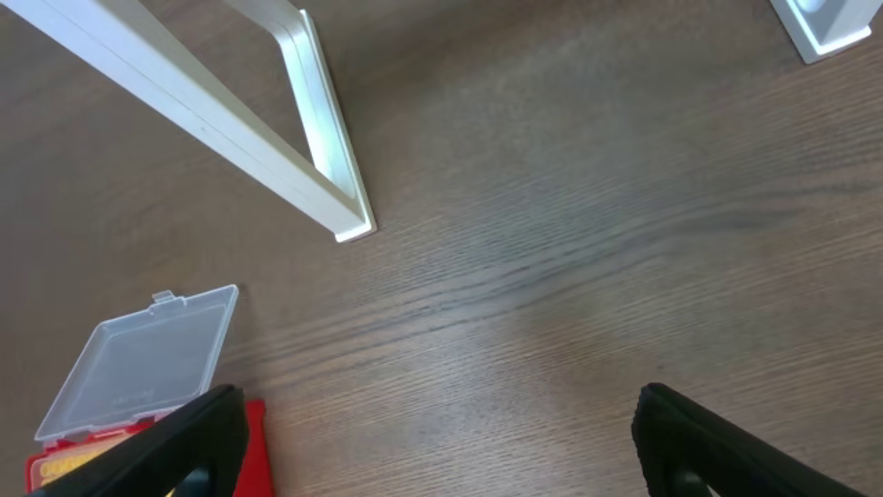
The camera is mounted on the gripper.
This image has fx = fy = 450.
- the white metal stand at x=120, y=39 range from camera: 14cm
